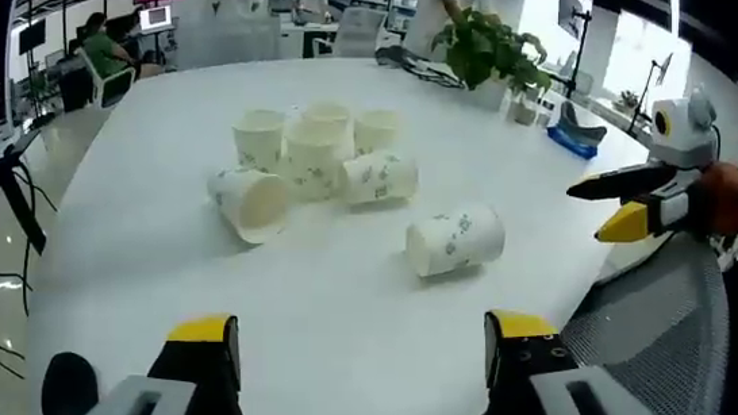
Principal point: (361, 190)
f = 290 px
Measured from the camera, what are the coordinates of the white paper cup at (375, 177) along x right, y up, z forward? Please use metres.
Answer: (0.018, 0.005, 0.329)
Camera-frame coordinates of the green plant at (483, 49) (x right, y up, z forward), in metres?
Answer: (0.347, 0.373, 0.688)
